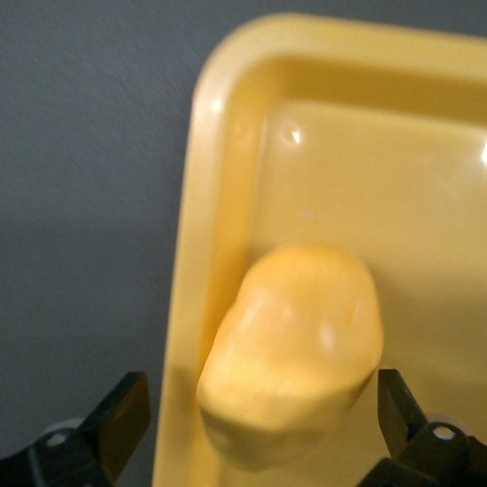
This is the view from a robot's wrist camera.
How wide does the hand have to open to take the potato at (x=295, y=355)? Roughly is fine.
6 centimetres.
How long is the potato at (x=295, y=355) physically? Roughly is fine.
10 centimetres.
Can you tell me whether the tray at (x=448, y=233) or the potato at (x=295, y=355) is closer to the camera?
The potato.
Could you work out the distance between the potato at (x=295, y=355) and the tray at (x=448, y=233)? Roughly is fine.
9 centimetres.
